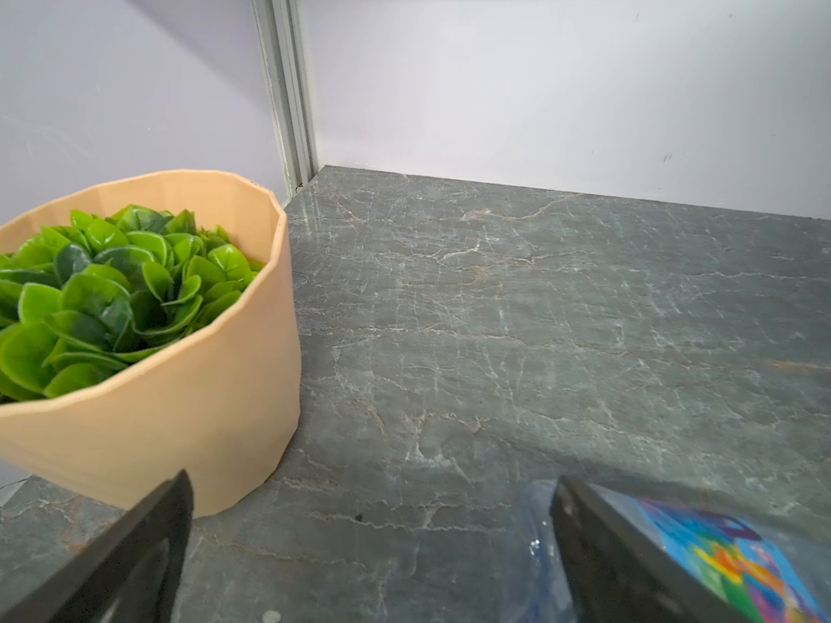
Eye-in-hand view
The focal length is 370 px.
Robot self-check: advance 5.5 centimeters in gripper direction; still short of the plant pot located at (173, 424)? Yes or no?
No
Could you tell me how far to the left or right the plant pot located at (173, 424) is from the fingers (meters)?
0.061 meters left
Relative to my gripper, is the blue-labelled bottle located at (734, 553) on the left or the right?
Right
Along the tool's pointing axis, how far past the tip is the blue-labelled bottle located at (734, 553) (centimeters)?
1.0 centimeters
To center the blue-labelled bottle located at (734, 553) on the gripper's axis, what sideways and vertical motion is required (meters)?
0.126 meters right / 0.040 meters down
